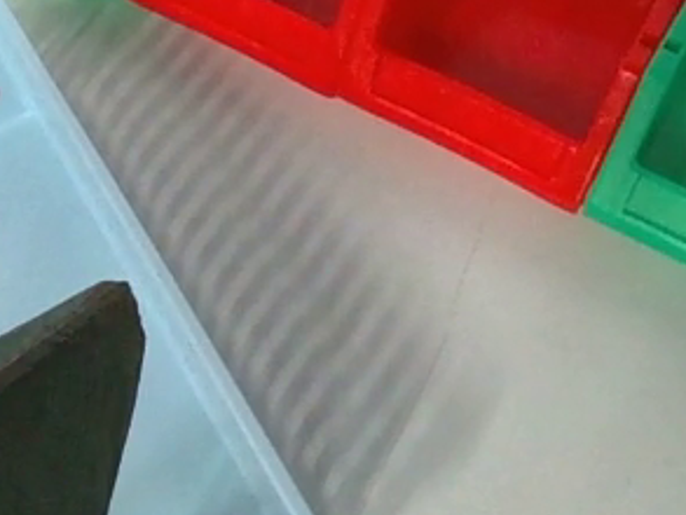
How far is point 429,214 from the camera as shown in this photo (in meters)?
0.454

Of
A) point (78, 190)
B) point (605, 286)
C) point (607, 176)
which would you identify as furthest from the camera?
point (78, 190)

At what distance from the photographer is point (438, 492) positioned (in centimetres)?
39.8

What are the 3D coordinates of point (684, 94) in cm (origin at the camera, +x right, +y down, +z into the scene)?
(16.4, -7.8, 46.7)

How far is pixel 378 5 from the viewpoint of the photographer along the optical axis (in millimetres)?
424

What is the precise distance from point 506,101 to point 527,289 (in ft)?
0.312

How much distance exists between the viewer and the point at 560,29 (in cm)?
49.1

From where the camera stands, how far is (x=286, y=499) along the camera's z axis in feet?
1.048

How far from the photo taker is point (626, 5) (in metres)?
0.494

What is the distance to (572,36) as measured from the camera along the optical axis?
48.8 cm

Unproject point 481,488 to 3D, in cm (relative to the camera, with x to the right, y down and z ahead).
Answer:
(5.5, 9.0, 39.8)

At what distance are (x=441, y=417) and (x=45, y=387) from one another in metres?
0.308

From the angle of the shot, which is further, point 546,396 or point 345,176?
point 345,176

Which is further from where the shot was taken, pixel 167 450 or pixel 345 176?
pixel 345 176

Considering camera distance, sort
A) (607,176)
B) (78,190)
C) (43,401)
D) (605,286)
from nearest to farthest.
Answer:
(43,401) → (607,176) → (605,286) → (78,190)

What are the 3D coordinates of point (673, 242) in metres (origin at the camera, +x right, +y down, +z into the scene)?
(0.134, -0.006, 0.399)

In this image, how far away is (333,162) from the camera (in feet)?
1.537

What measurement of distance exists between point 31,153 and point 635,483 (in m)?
0.303

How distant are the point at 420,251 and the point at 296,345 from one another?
68mm

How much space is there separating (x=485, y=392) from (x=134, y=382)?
11.07 inches

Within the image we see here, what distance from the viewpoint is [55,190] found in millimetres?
465

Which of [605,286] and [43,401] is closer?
[43,401]

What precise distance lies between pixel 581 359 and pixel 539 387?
2.2 centimetres
